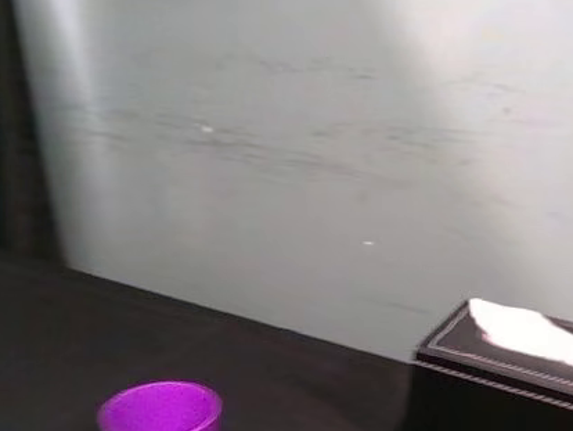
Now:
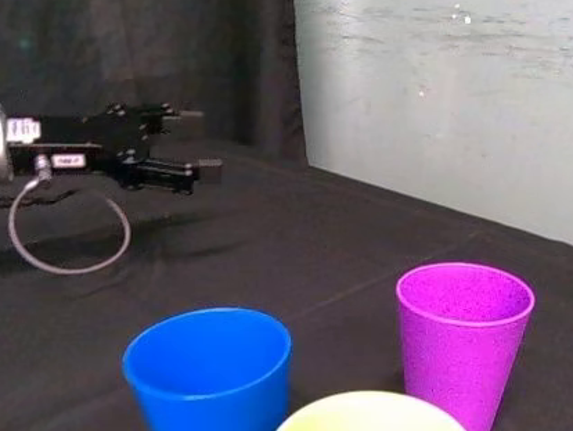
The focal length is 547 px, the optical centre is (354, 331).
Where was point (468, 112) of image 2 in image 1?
[217, 207]
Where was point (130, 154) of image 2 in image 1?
out of view
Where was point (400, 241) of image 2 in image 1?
[145, 343]
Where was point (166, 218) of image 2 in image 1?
out of view
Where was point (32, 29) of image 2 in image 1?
out of view
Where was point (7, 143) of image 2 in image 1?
out of view
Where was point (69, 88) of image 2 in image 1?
out of view
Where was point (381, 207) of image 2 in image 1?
[129, 307]
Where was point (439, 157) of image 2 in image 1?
[196, 246]
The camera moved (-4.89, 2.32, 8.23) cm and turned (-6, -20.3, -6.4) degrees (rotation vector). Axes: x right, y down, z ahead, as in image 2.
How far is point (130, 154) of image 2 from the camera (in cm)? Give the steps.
Match in image 1: out of view, so can't triangulate
Estimated depth ≈ 40.5 cm
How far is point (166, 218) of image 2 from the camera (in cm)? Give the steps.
Match in image 1: out of view, so can't triangulate
Estimated depth ≈ 57.8 cm
